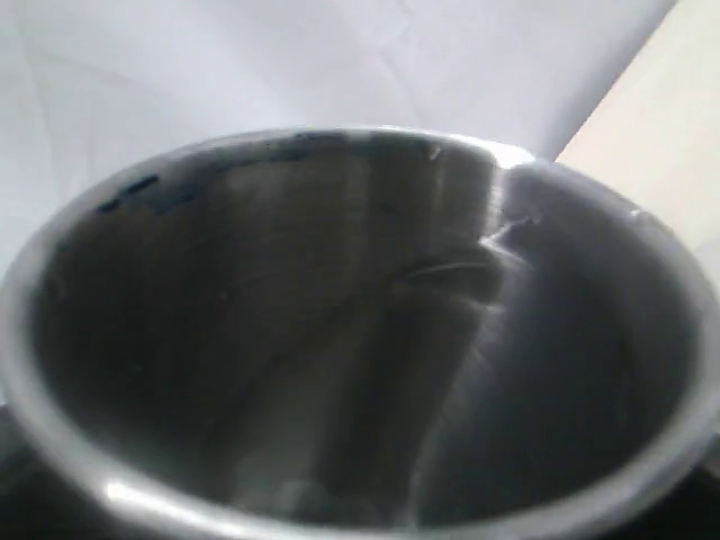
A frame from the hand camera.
Out of the spot at [425, 55] and the spot at [47, 169], closest to the camera is the spot at [47, 169].
From the lens, the spot at [419, 89] is about 458 millimetres away.
The vector from the spot at [419, 89] to the spot at [47, 169] has a length of 280 millimetres.
The spot at [277, 119] and the spot at [438, 113] are 152 millimetres apart.
From where the picture was taken, the spot at [210, 30] is about 356 millimetres away.
In this image, the depth of the spot at [438, 113] is roughly 471 millimetres.
